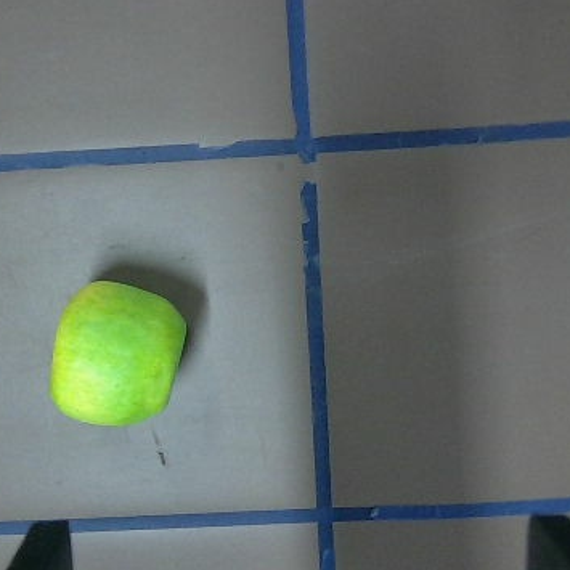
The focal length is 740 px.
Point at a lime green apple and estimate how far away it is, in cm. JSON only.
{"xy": [121, 336], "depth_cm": 39.0}
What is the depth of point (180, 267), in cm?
45.4
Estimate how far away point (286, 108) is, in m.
0.434
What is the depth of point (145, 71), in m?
0.433
